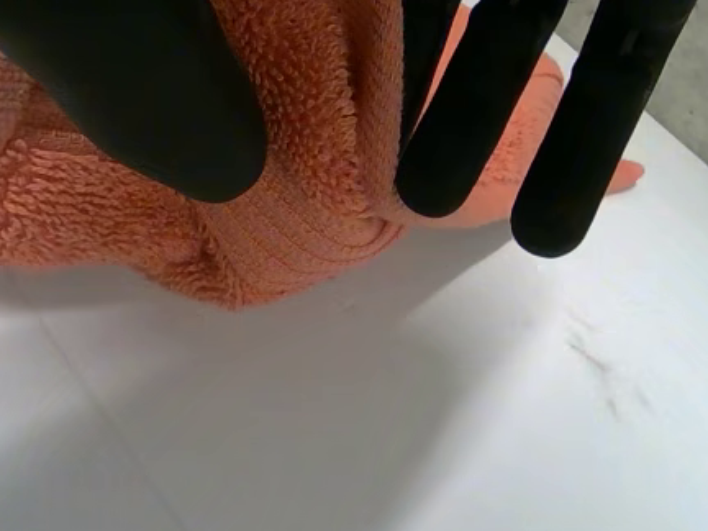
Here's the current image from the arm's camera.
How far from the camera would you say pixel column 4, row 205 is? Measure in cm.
Approximately 12.3 cm
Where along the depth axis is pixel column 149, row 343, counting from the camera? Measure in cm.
Approximately 15.0 cm
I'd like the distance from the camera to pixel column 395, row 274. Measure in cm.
Approximately 20.3 cm
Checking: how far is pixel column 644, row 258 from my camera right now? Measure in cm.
Approximately 31.0 cm
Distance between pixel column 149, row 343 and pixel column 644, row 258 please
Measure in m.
Approximately 0.247 m
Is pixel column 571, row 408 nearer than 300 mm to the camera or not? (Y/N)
Y
